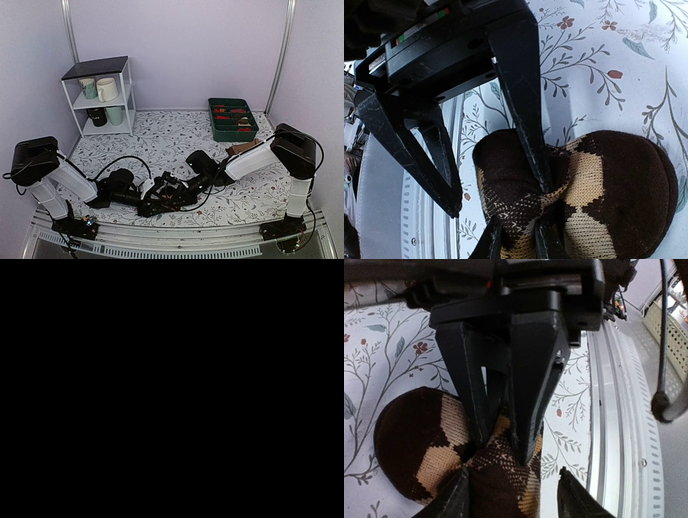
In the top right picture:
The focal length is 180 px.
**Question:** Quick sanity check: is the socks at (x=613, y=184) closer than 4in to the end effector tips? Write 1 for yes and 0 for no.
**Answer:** 1

